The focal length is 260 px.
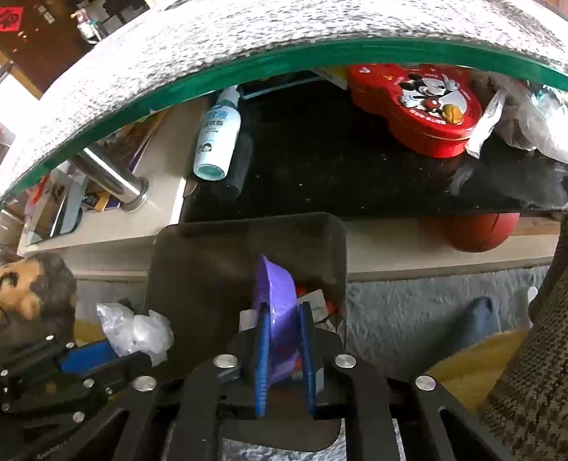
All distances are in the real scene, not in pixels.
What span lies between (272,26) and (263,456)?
51.4 cm

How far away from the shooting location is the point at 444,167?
0.745 ft

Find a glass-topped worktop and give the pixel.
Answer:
[239,53]

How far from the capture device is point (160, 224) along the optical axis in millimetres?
276

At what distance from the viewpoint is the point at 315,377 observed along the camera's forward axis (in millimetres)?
71

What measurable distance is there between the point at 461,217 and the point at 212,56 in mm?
293

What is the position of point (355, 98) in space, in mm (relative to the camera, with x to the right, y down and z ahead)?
(82, -153, 269)

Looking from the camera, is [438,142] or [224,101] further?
[224,101]

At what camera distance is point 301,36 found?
70 millimetres

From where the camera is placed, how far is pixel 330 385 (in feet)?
0.226

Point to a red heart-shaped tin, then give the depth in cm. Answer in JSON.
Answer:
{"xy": [418, 104], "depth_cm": 20.6}

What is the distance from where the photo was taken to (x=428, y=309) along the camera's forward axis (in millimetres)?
356

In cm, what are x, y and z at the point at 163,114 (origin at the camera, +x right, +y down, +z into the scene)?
(-19.4, -19.2, 36.6)

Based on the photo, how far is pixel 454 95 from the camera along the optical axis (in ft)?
0.660

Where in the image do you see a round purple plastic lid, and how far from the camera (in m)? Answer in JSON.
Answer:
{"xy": [275, 296], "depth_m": 0.113}

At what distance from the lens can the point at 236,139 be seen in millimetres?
303

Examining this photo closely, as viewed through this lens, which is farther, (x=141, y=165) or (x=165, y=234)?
(x=141, y=165)

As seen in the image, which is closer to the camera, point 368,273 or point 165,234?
point 165,234

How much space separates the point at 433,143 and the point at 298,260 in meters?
0.171

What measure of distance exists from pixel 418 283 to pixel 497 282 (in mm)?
155
